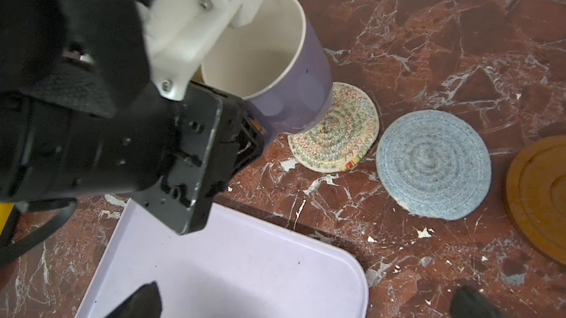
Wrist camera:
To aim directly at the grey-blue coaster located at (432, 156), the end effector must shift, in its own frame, down.
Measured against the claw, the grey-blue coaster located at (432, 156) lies right.
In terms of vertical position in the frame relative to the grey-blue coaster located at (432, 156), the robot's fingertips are further down.
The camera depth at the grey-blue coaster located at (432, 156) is 0.299 metres.
